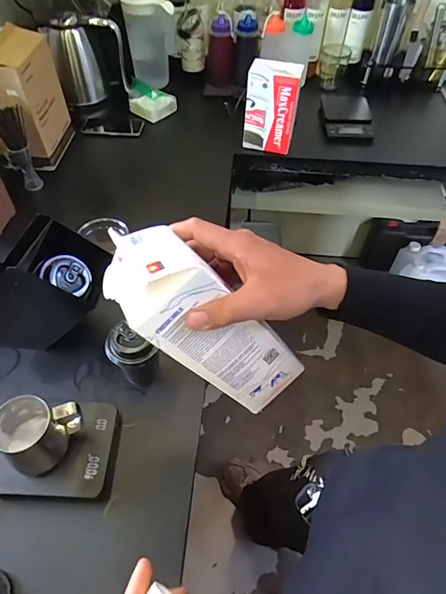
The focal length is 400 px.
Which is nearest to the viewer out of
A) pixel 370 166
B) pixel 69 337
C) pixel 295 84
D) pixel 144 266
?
pixel 144 266

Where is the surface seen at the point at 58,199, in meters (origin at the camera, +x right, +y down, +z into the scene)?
(-0.421, -0.251, 1.011)

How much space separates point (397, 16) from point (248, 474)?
4.809ft

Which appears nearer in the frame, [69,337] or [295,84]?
[69,337]

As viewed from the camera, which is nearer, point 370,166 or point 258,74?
point 258,74

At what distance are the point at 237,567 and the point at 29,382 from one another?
1.008 m

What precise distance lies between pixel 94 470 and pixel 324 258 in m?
1.795

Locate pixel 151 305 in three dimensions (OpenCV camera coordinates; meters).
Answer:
(-0.054, 0.006, 0.299)

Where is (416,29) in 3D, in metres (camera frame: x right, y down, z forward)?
(0.556, -0.772, 1.166)

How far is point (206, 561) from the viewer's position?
4.161ft

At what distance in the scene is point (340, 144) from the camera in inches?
42.99

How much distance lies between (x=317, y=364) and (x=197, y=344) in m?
1.398

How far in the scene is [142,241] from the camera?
0.320 m

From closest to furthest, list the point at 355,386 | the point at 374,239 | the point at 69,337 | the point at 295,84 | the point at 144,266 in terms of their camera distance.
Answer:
the point at 144,266 < the point at 69,337 < the point at 295,84 < the point at 355,386 < the point at 374,239

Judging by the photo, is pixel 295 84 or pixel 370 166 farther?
pixel 370 166

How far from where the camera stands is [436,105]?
1277 mm

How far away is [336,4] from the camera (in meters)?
1.107

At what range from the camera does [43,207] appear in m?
1.008

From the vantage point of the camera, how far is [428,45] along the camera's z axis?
122.5 cm

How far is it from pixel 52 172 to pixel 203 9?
0.644 meters

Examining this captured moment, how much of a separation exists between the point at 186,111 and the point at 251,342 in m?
0.970

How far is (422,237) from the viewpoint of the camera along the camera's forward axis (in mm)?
1854

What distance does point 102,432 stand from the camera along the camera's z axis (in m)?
0.580
